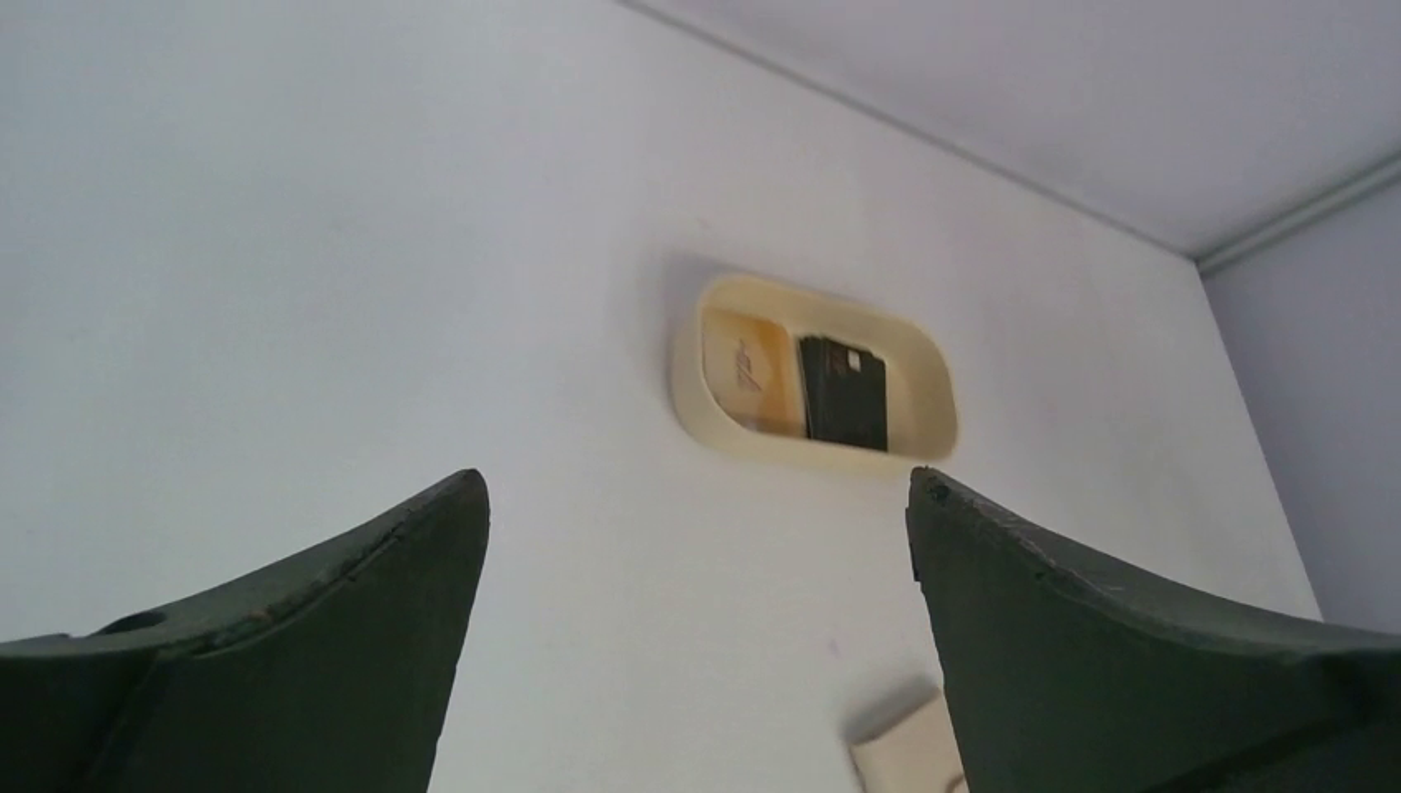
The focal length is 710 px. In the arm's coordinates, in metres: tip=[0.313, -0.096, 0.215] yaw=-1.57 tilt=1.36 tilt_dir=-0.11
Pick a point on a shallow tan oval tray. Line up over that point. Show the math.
Shallow tan oval tray: at (815, 314)
Spot straight below the gripper: (482, 620)
Gap right in the image ≈ 0.183 m
Gap up in the image ≈ 0.203 m
Image right, in the arm's axes = (cos(yaw), sin(yaw)) = (cos(-1.57), sin(-1.57)) = (0.001, -1.000)
Image up, in the arm's axes = (-sin(yaw), cos(yaw)) = (1.000, 0.001)
Move = gap right × image right + gap up × image up = 0.183 × (0.001, -1.000) + 0.203 × (1.000, 0.001) = (0.203, -0.183) m
New position = tip + move = (0.313, -0.096) + (0.203, -0.183) = (0.516, -0.279) m
Length of the move = √(0.203² + (-0.183)²) = 0.273 m
Lined up before the move (within 0.02 m)? 0.273 ≥ 0.02, so no
